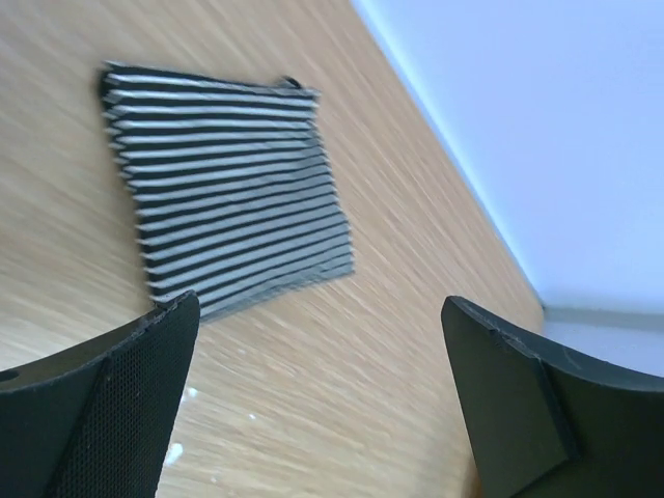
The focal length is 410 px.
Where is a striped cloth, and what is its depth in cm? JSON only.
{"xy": [222, 160], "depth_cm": 31.1}
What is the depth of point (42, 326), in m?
0.24
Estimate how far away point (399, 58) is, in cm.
52.5
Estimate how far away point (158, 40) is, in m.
0.30
